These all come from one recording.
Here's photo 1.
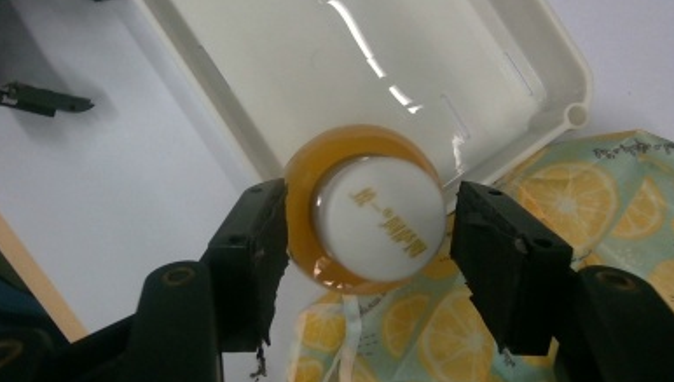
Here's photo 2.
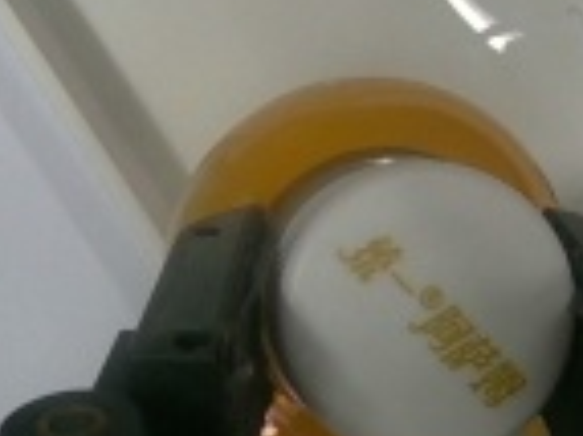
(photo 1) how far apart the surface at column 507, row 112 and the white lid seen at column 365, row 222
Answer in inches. 8 in
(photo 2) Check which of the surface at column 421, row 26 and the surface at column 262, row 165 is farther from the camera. the surface at column 421, row 26
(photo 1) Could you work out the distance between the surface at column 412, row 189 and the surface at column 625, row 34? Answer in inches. 11 in
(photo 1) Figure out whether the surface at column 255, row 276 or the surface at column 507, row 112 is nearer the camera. the surface at column 255, row 276
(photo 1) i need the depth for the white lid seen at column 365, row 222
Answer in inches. 4 in
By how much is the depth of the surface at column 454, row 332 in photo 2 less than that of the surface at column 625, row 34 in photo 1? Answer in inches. 7 in
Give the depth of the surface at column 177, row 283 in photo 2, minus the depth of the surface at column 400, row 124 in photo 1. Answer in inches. -7 in
